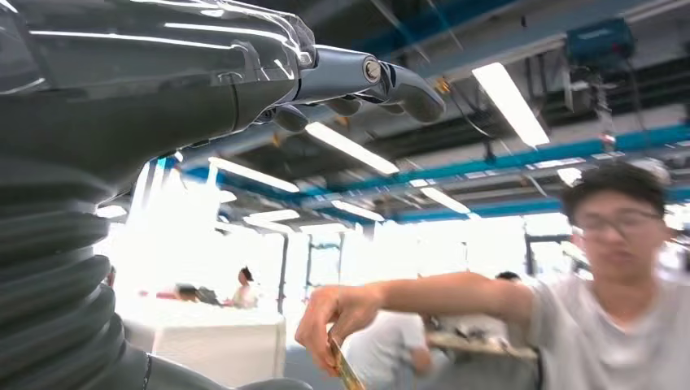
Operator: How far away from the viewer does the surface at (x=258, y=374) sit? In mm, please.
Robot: Approx. 506 mm
